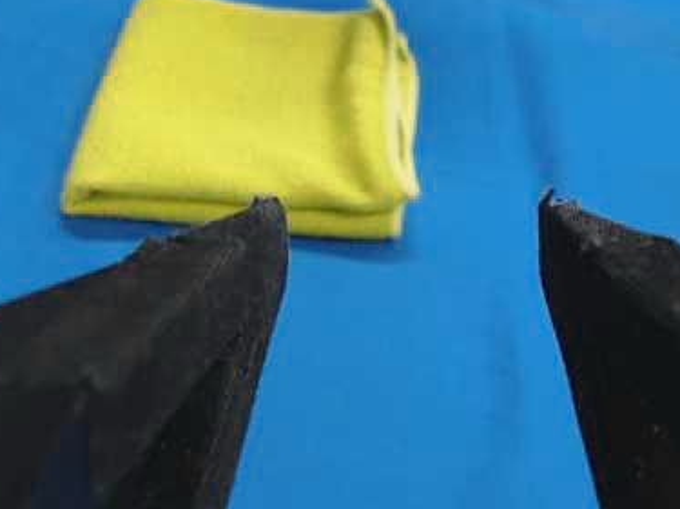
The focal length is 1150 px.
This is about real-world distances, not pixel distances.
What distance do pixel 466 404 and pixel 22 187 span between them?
0.692 feet

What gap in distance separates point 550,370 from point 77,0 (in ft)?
1.057

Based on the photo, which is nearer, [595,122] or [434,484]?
[434,484]

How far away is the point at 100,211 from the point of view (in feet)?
1.569

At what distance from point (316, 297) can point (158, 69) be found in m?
0.149

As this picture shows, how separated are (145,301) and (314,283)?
0.365 meters

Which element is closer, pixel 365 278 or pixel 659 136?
pixel 365 278

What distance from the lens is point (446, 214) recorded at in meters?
0.501

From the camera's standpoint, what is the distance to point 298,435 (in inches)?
16.27

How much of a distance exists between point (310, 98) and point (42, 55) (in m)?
0.137

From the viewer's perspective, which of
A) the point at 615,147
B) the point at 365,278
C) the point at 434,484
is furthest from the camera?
the point at 615,147

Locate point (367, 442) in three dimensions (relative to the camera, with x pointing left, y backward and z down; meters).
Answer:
(-0.010, -0.413, 0.067)

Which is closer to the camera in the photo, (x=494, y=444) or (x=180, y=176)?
(x=494, y=444)

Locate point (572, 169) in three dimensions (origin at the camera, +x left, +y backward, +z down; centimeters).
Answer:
(-10.7, -52.8, -3.9)

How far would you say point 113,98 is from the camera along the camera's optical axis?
1.696 ft

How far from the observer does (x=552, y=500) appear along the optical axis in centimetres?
40.0

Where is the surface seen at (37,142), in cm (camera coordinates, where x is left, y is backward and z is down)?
(13.4, -51.6, -5.0)

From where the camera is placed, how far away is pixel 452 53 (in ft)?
1.939

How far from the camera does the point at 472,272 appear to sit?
18.75 inches

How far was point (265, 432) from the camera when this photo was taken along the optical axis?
414mm

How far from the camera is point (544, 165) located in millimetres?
528

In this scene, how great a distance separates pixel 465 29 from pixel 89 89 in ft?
0.653

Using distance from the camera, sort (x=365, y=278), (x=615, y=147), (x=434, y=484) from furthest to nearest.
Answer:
(x=615, y=147) → (x=365, y=278) → (x=434, y=484)
